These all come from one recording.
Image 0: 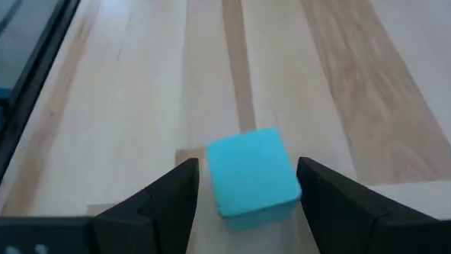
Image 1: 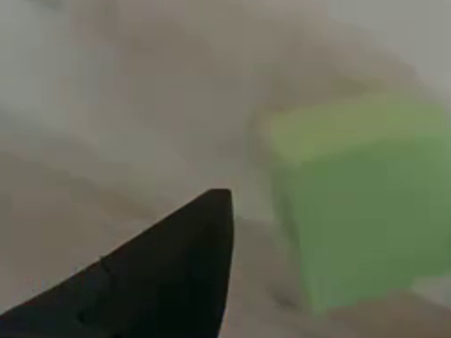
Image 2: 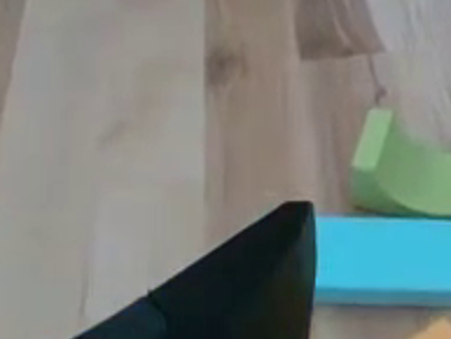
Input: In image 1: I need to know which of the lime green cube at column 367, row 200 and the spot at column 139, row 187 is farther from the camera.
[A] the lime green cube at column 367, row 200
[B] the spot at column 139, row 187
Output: [B]
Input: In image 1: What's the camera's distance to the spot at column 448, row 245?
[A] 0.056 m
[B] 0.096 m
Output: [B]
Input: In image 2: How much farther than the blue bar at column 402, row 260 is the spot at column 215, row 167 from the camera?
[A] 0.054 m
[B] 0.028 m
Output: [A]
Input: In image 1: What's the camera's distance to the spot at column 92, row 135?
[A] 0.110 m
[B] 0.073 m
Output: [A]
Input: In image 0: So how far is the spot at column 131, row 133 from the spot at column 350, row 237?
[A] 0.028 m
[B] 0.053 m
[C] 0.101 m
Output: [C]
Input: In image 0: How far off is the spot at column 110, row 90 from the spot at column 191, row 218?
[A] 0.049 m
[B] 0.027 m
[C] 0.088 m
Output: [C]
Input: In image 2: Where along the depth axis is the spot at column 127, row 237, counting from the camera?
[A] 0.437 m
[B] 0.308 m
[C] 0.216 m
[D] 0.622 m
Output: [B]
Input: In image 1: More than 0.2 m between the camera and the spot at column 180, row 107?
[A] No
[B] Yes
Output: [A]
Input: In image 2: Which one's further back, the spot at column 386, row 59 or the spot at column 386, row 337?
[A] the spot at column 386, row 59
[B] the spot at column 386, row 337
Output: [A]
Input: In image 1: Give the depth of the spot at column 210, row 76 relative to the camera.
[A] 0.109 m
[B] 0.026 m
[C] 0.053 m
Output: [A]
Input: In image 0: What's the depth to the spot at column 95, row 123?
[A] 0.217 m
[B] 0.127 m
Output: [B]
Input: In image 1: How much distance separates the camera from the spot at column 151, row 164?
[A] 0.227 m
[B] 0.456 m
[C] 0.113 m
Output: [C]
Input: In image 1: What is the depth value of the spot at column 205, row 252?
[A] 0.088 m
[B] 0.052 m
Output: [A]
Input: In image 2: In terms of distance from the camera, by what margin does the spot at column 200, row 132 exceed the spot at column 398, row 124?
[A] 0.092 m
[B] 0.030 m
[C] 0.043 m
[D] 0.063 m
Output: [C]
